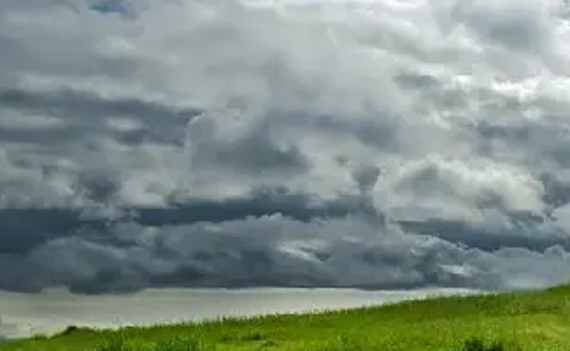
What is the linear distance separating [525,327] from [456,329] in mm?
3506

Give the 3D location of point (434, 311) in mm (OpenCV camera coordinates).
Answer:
(10108, 9283, 66689)

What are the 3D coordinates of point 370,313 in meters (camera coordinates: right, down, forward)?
(6.12, 9.83, 70.41)

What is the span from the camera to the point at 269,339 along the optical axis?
50.7 meters

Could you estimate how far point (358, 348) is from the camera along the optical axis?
42.0 m

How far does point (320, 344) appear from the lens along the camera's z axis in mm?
42925

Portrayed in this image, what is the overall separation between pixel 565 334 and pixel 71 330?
31.0 m

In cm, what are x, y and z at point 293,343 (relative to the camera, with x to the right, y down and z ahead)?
(45, 781, 4651)

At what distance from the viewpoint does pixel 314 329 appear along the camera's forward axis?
56896 mm

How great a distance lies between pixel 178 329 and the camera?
60253 mm

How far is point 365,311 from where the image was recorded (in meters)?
71.8

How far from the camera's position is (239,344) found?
156ft

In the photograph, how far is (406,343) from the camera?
42.9 meters

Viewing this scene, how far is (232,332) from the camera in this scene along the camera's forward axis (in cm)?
5673

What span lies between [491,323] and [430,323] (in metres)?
4.19
